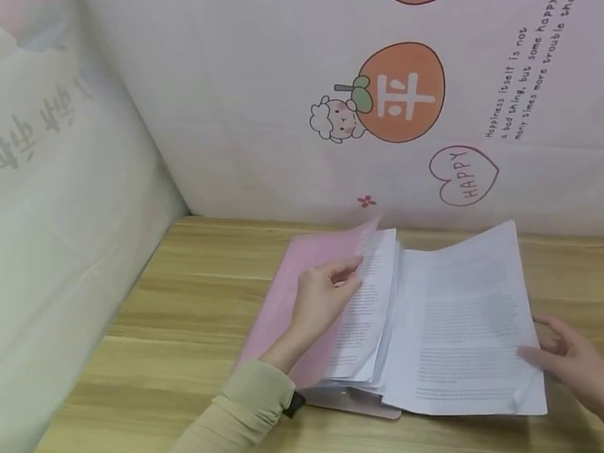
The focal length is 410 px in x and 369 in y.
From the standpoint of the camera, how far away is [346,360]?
520 mm

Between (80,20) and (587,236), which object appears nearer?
(80,20)

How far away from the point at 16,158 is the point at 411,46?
0.505 metres

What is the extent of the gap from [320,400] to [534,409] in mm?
260

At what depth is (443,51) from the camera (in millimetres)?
514

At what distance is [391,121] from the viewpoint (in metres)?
0.606

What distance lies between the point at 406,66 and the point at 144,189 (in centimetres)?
50.8

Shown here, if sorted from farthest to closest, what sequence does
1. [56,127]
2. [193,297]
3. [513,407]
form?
[193,297], [56,127], [513,407]

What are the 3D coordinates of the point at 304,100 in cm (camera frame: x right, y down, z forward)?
(0.5, -20.6, 61.5)

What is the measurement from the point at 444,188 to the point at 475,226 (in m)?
0.117

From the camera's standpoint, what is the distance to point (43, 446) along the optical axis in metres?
0.540

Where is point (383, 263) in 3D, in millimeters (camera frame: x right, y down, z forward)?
(131, 66, 647)

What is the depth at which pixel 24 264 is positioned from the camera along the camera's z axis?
53.1cm

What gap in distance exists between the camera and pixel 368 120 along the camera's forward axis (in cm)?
61.4

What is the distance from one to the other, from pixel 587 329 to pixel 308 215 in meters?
0.517

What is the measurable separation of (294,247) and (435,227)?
0.268 metres

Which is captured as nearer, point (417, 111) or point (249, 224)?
point (417, 111)

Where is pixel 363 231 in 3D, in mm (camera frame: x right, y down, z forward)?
(105, 10, 691)

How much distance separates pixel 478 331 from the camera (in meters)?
0.538

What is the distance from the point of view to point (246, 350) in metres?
0.604

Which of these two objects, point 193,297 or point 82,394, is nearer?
point 82,394

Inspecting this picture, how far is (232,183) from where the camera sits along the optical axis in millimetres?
790

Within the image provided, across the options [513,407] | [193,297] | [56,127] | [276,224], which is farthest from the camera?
[276,224]
